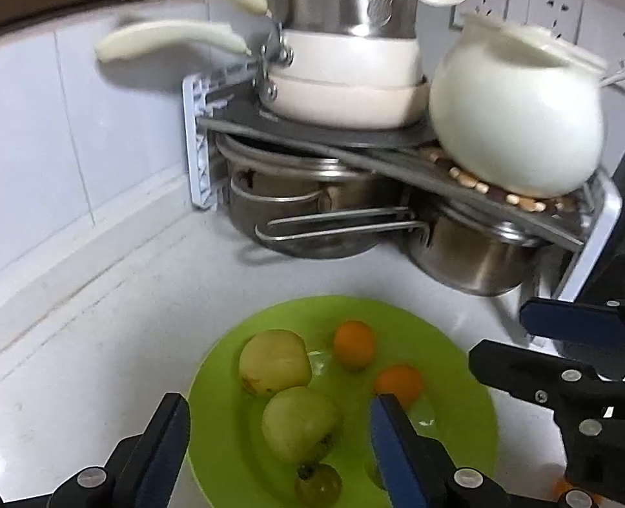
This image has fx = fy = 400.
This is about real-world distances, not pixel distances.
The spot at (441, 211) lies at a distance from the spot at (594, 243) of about 5.8 inches.
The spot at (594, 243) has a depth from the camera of 9.6 inches.
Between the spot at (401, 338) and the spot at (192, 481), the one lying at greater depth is the spot at (401, 338).
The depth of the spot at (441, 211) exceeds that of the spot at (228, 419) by 4.4 inches.
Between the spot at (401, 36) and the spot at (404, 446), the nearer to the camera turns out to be the spot at (404, 446).
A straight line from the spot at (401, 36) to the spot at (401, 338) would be 10.6 inches long.
